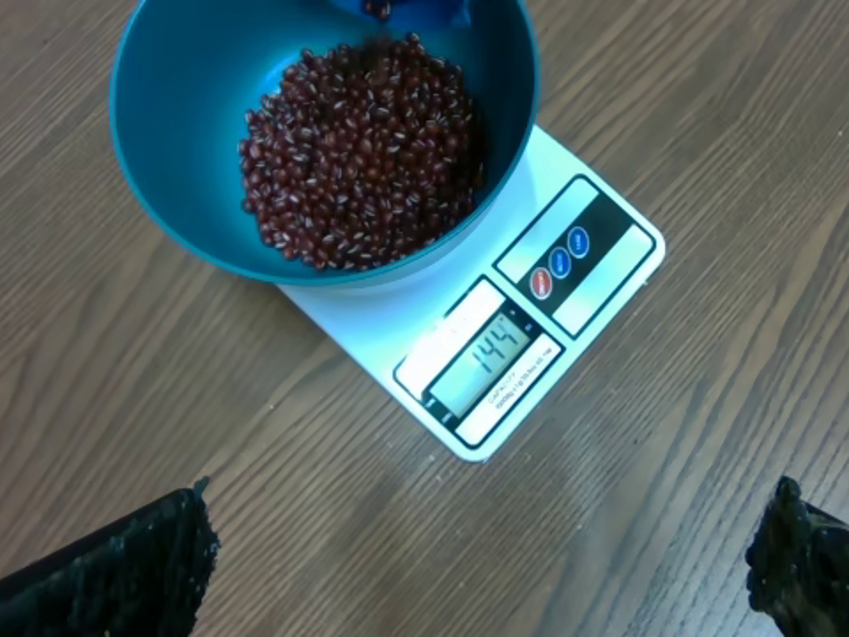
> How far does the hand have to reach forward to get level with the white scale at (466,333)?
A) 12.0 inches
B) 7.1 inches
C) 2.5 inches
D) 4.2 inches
B) 7.1 inches
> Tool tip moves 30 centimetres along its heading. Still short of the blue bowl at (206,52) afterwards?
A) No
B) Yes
A) No
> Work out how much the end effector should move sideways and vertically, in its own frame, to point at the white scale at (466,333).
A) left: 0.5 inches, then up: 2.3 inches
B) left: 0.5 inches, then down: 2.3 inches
B) left: 0.5 inches, then down: 2.3 inches
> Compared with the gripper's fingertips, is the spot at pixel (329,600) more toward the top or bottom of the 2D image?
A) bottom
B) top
A) bottom
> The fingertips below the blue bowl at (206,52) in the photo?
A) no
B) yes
B) yes
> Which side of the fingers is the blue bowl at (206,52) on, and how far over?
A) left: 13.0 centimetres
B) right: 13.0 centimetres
A) left: 13.0 centimetres
